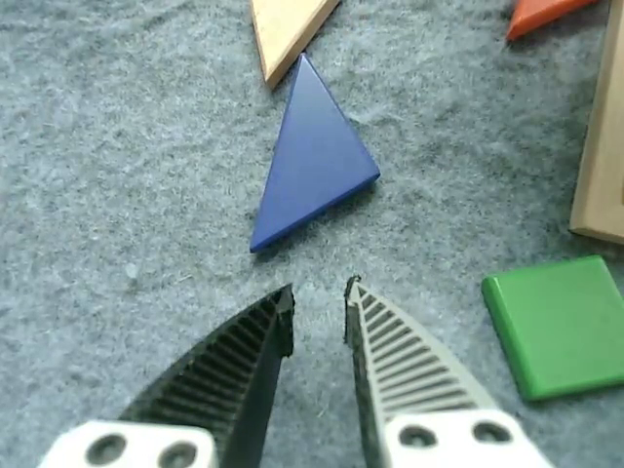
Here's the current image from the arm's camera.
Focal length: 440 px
Q: What's the as-the-crow-flies distance from point column 305, row 385 to point column 230, row 314?
A) 2.5 inches
B) 9.7 inches
C) 4.9 inches
D) 1.3 inches
A: D
Q: What's the as-the-crow-flies distance from point column 18, row 392 to point column 104, row 405?
A) 1.2 inches
B) 2.4 inches
A: A
Q: What's the as-the-crow-flies distance from point column 593, row 122 to point column 152, row 249?
A) 42.6 inches
B) 21.9 inches
C) 11.2 inches
D) 5.8 inches
A: D
Q: Of point column 202, row 20 and point column 305, row 385, which is a longer way from the camera?
A) point column 305, row 385
B) point column 202, row 20
A: B
